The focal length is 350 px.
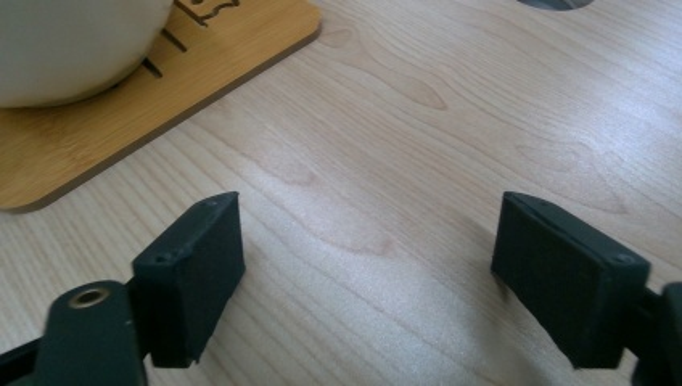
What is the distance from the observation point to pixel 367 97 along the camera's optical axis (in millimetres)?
135

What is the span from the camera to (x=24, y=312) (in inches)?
3.77

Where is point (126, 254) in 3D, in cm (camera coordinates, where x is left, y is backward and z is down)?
(6.4, -10.4, 1.9)

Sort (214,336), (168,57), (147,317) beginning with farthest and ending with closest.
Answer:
(168,57) → (214,336) → (147,317)

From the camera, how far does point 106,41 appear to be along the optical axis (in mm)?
107

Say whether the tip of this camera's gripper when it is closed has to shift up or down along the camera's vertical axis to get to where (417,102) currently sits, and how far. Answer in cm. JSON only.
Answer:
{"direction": "up", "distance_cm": 4.1}

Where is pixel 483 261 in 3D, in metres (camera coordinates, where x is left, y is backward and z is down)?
(-0.042, -0.103, 0.020)

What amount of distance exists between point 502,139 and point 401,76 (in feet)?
0.152

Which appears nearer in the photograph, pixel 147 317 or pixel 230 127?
pixel 147 317

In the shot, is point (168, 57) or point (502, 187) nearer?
point (502, 187)

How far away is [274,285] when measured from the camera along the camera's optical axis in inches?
3.92

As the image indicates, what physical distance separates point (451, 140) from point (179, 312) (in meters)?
0.101

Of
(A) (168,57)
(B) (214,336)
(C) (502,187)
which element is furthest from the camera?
(A) (168,57)

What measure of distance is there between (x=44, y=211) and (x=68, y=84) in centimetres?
4.1

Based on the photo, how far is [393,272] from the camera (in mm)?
101

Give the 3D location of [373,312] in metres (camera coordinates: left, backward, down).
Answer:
(-0.009, -0.096, 0.033)

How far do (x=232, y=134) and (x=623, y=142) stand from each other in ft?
0.459

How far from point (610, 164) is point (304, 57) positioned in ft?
0.395

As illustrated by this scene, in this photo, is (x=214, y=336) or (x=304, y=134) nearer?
(x=214, y=336)

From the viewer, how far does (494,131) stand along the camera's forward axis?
0.415 ft

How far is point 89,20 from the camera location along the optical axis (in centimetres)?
9.7

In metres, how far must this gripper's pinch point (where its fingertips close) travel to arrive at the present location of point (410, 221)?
0.014

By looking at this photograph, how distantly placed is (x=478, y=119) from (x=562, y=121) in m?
0.031

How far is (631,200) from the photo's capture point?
11.2 cm

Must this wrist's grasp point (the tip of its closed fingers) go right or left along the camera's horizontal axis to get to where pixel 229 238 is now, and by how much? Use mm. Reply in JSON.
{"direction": "left", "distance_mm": 34}

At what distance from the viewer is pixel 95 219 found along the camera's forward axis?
4.31 inches

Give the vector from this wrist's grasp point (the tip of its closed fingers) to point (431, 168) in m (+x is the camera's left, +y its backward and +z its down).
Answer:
(-0.022, -0.007, -0.015)
